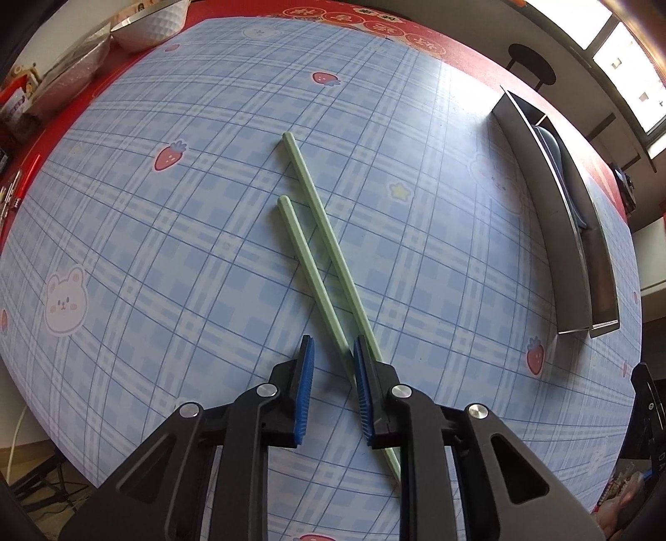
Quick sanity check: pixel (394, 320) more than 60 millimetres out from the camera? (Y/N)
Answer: Y
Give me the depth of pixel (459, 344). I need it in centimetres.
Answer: 14.0 centimetres or so.
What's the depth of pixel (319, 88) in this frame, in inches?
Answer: 7.3 inches.
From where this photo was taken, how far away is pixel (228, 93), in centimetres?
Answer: The depth is 17.3 centimetres.
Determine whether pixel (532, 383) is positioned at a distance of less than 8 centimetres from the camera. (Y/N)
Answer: N
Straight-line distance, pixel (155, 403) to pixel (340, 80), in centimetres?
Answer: Looks like 29.6 centimetres.
